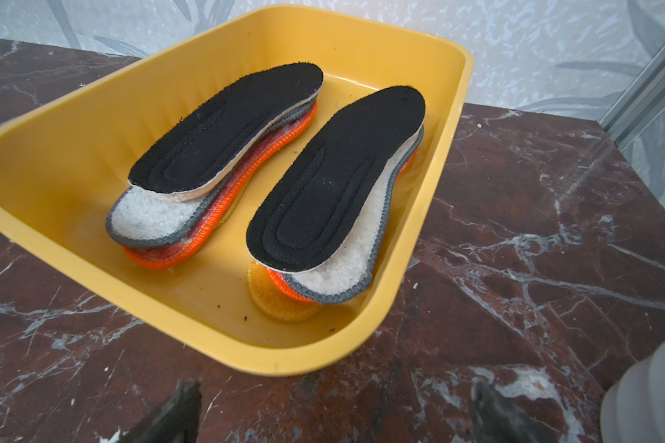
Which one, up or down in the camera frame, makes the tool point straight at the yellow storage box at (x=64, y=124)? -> Up
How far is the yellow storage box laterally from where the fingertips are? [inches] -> 7.2 in left
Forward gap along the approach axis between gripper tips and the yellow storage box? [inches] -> Around 5.2 in
